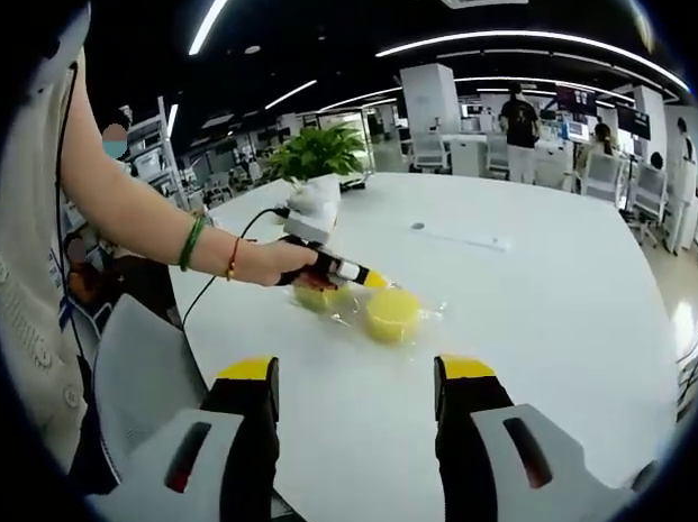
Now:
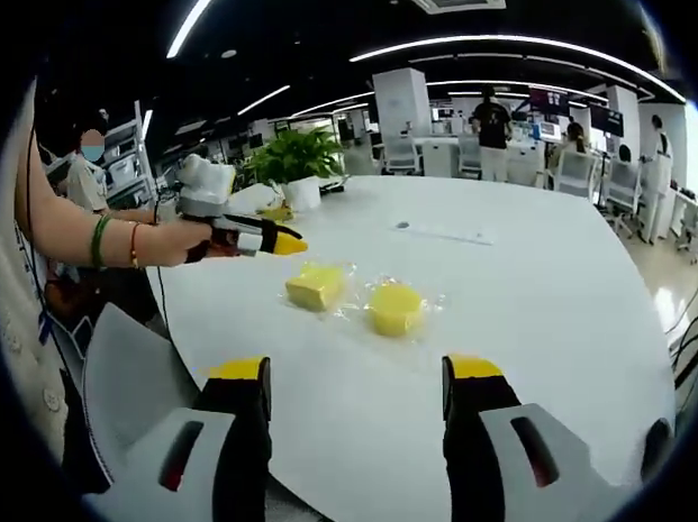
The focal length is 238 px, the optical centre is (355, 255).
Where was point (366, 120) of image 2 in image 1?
[395, 115]
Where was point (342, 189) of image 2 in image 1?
[363, 186]
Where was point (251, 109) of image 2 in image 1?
[278, 103]
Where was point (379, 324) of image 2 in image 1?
[377, 332]
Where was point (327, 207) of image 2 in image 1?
[347, 204]
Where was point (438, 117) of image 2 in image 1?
[467, 113]
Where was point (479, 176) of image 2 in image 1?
[506, 176]
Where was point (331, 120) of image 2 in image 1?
[360, 115]
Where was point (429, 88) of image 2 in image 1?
[458, 84]
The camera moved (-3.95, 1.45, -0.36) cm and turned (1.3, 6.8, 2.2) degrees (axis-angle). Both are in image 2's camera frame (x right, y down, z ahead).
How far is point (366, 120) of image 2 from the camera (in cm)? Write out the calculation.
In image 1: (395, 115)
Lens distortion: too large to triangulate
Depth by eye ≈ 535.4 cm
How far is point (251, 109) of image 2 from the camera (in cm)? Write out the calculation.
In image 1: (278, 103)
Lens distortion: too large to triangulate
Depth by eye ≈ 503.3 cm
